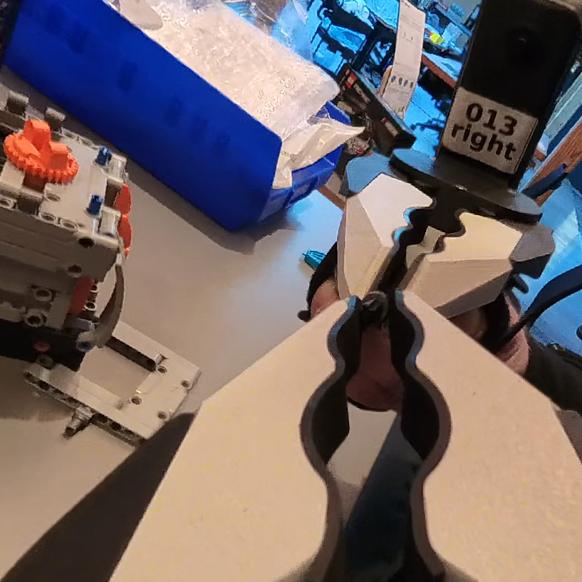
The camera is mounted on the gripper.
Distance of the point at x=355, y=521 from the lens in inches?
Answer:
12.8 inches.
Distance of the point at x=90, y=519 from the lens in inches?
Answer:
3.1 inches.
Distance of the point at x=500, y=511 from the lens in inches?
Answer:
2.8 inches.
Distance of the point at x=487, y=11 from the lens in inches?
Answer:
9.5 inches.
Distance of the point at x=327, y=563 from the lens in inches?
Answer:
2.7 inches.
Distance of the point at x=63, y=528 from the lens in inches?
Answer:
3.0 inches.
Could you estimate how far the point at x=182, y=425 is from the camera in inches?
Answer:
3.7 inches.
